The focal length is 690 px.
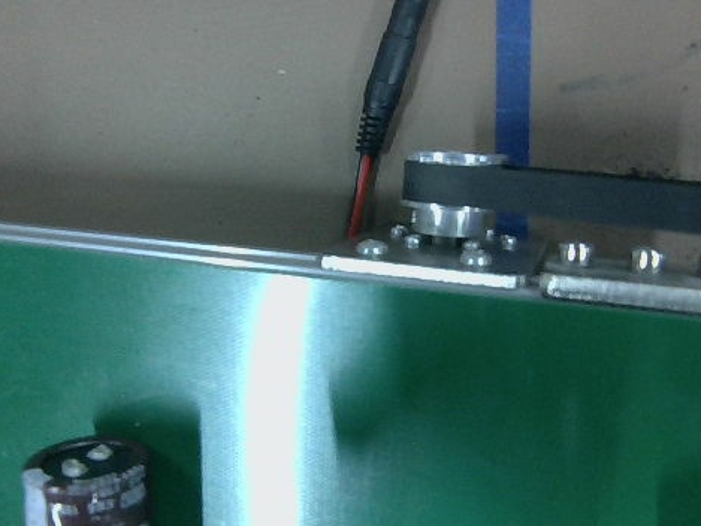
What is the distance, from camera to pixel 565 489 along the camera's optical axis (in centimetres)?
15.2

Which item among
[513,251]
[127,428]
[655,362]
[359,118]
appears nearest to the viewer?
[655,362]

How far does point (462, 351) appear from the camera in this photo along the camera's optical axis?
0.154m

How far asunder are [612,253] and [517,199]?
0.185 ft

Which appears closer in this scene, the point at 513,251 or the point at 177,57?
the point at 513,251

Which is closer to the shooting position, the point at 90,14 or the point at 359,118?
the point at 359,118

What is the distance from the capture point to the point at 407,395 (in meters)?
0.160

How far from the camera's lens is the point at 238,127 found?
9.24 inches

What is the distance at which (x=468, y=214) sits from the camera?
177 millimetres

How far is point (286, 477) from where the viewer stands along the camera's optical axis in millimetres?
173

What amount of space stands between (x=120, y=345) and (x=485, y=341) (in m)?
0.096

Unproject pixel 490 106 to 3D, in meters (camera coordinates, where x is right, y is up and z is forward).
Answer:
(0.042, 0.047, 0.209)

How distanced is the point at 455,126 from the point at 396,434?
0.099 meters

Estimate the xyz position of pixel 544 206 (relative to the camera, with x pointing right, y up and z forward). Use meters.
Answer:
(0.044, 0.013, 0.158)

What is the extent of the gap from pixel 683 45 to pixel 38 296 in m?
0.190

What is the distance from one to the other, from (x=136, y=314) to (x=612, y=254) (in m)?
0.135

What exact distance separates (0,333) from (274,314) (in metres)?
0.086

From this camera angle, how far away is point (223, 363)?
0.174m

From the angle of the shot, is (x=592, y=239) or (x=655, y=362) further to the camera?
(x=592, y=239)

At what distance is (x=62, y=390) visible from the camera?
192 millimetres

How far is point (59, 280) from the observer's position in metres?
0.186

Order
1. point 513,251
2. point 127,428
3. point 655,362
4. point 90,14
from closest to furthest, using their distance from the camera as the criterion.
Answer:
point 655,362
point 513,251
point 127,428
point 90,14

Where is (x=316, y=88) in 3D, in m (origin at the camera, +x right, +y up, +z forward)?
(-0.011, 0.056, 0.225)
